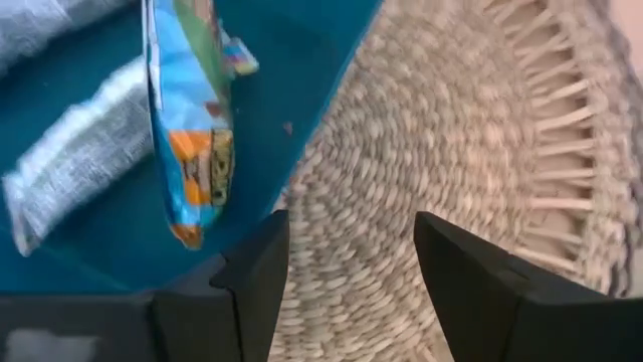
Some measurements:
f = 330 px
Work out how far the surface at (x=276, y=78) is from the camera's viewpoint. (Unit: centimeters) 17.1 cm.
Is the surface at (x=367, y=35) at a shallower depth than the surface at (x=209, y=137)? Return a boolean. False
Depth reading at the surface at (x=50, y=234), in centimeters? 15.6 cm.
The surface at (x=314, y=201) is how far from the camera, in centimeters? 16.9 cm.
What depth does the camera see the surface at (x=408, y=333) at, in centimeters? 16.7 cm.
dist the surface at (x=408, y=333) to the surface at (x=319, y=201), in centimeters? 8.2 cm.
